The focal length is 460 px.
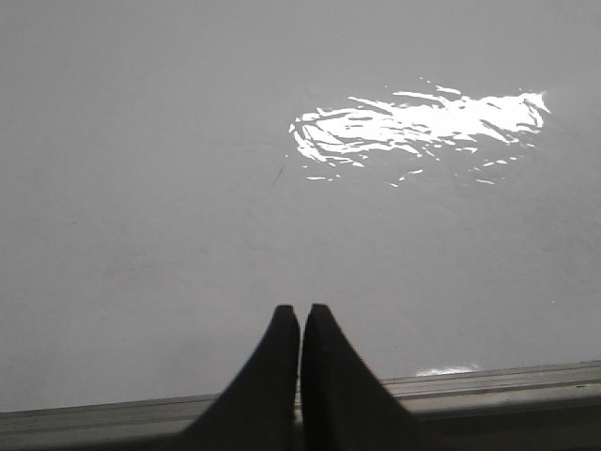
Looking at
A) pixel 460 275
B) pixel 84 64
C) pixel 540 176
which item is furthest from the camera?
pixel 84 64

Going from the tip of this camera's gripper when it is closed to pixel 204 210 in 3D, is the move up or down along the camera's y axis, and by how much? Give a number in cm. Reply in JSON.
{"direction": "up", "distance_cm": 3.0}

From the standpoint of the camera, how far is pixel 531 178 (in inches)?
11.46

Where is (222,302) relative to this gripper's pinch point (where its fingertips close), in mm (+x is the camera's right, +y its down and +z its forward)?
(-45, 22, 149)

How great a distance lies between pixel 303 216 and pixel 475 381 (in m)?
0.131

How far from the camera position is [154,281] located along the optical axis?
26.8 centimetres

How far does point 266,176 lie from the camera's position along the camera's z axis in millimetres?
291

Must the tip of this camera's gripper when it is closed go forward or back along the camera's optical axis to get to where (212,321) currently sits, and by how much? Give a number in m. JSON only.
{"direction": "forward", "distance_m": 0.145}

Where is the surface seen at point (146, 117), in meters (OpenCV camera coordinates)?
(-0.101, -0.058, 0.303)

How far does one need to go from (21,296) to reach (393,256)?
0.704 ft

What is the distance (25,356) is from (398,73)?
0.928ft

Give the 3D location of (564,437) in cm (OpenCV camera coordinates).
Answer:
(13.9, 12.2, 24.6)

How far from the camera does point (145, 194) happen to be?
0.937 ft

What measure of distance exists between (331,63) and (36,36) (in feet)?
0.672

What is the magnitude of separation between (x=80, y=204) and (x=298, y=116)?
0.146 metres

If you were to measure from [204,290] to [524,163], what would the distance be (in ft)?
0.697

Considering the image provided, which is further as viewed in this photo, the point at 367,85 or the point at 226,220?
the point at 367,85

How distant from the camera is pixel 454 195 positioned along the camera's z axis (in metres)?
0.288

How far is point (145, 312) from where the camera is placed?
0.862 ft

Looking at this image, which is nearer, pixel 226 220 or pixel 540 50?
pixel 226 220

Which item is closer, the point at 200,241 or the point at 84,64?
the point at 200,241

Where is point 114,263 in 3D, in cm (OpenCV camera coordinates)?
(-10.9, 3.3, 27.1)

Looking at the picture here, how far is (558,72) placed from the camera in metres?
0.316

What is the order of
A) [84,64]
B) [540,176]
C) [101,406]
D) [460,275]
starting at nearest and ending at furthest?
1. [101,406]
2. [460,275]
3. [540,176]
4. [84,64]

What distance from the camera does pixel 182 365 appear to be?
0.835 ft

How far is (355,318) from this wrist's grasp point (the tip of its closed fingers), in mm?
153

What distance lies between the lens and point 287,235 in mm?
279
